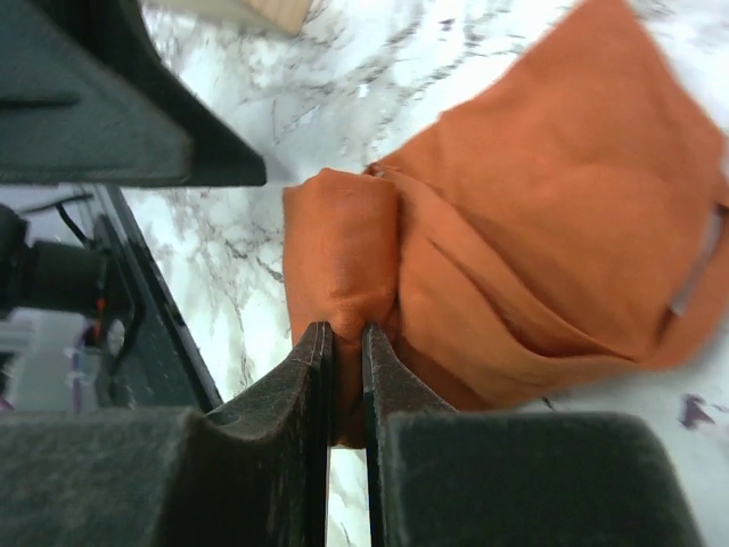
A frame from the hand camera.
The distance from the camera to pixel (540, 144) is 4.9 inches.
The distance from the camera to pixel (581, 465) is 1.2 inches.
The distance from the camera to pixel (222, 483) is 1.8 inches.
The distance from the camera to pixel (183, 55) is 15.3 inches.
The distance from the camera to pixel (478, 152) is 5.4 inches.
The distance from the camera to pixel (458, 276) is 5.0 inches.
